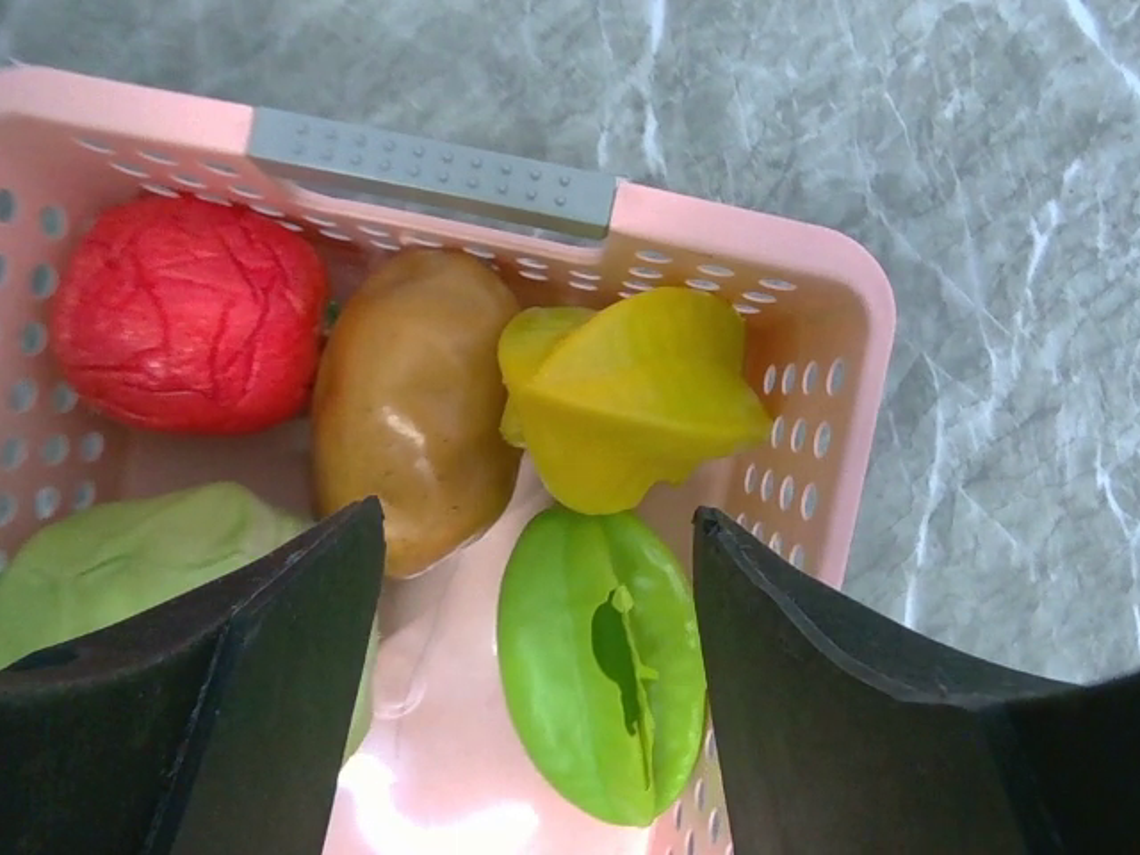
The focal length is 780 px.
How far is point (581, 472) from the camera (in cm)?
17.9
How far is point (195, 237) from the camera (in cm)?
18.6
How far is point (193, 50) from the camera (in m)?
0.246
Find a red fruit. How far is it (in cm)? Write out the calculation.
Position in the image: (195, 285)
Opposite edges: (170, 430), (204, 201)
Span in the image = √((204 - 170)² + (430 - 201)²) = 232 px
True span ≈ 5.8 cm
Depth = focal length × true span / span in the image = 780 × 5.8 / 232 = 19.5 cm
